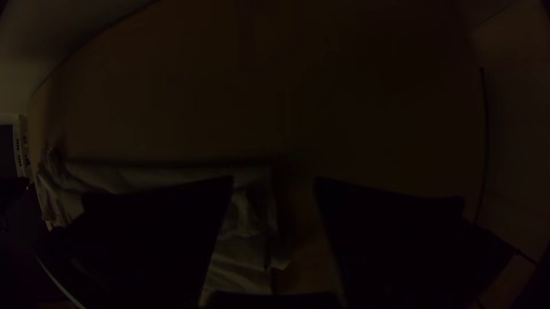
Input: How far back from the lens is the point at (225, 249)?
Output: 17.2 centimeters
Input: I'd like the distance from the camera to the point at (227, 19).
Output: 17.5 centimeters
Input: From the camera, how far is the point at (250, 38)?
Output: 17.4 centimeters
